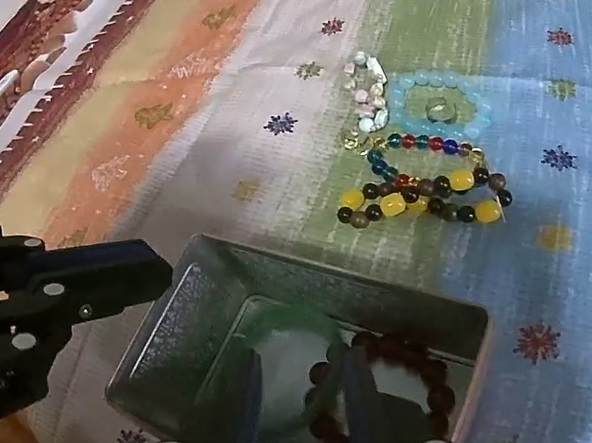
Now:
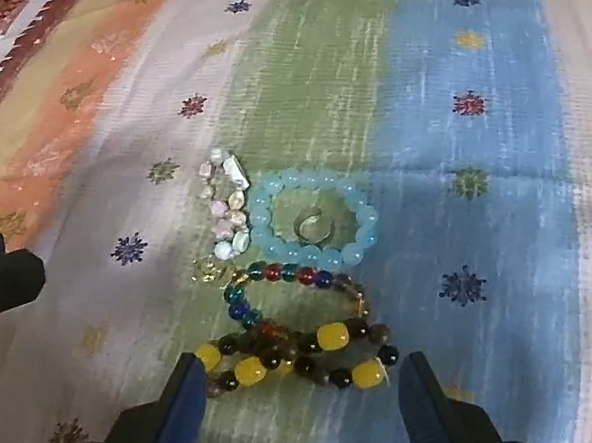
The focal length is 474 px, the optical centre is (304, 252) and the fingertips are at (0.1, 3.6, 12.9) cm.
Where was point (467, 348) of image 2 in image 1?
[565, 200]
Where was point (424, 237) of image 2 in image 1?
[528, 124]
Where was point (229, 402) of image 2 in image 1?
[371, 233]
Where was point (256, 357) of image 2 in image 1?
[398, 193]
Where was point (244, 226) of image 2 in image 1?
[384, 108]
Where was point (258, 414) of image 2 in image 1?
[396, 242]
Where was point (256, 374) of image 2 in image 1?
[398, 206]
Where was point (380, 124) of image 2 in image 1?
[490, 46]
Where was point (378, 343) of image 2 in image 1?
[496, 187]
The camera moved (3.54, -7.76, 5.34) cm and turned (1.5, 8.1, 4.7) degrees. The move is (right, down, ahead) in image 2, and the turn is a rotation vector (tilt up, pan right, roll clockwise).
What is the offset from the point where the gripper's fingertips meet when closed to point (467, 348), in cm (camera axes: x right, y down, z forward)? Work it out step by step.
In image 1: (565, 200)
Lens distortion: too large to triangulate
Depth ≈ 20.3 cm
Right of the camera ≈ 7.4 cm
Down from the camera ≈ 4.4 cm
Offset = (right, down, depth) − fingertips = (7.4, 4.4, 20.3) − (0.1, 3.6, 12.9) = (7.3, 0.8, 7.4) cm
If I closed now, would that point be between the fingertips? no
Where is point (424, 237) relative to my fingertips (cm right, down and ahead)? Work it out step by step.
In image 1: (528, 124)
Lens distortion: too large to triangulate
Depth ≈ 23.4 cm
Right of the camera = (x − centre x) × depth ÷ focal length = (424 − 304) × 23.4 ÷ 474 = 5.9 cm
Down from the camera = (y − centre y) × depth ÷ focal length = (237 − 252) × 23.4 ÷ 474 = -0.7 cm
Offset = (right, down, depth) − fingertips = (5.9, -0.7, 23.4) − (0.1, 3.6, 12.9) = (5.8, -4.3, 10.5) cm
If I closed now, would that point be between the fingertips? no
